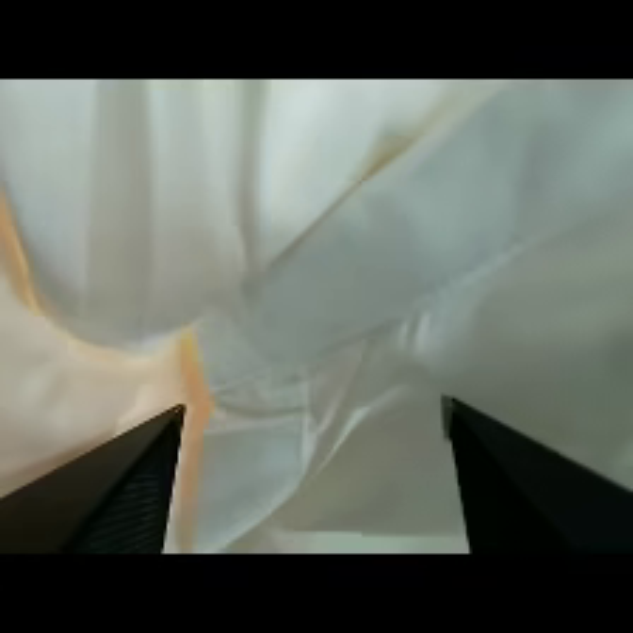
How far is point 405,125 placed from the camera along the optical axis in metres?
0.190

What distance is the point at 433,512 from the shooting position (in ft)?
0.843

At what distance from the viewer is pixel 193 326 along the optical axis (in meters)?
0.167

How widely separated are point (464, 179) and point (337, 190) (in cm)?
5.4

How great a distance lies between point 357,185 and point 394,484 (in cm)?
11.0

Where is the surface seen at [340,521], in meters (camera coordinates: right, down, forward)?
(0.015, 0.065, 0.226)

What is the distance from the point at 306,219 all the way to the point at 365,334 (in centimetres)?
4.6

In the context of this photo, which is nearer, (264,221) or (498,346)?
(264,221)

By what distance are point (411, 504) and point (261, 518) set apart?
70 millimetres

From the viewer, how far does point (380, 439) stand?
226 mm

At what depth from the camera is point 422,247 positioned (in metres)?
0.211

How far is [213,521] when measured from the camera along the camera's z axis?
0.626 feet

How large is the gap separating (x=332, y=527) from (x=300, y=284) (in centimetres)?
8.8

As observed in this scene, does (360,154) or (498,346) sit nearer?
(360,154)

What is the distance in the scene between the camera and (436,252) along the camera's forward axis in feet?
0.708

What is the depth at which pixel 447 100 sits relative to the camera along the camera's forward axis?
0.198 meters

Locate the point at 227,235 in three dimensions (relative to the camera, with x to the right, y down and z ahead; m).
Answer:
(-0.016, -0.022, 0.163)

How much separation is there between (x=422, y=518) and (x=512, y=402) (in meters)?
0.057

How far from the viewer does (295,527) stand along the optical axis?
0.695 feet

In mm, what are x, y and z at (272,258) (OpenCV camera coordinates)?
(-6, -18, 174)
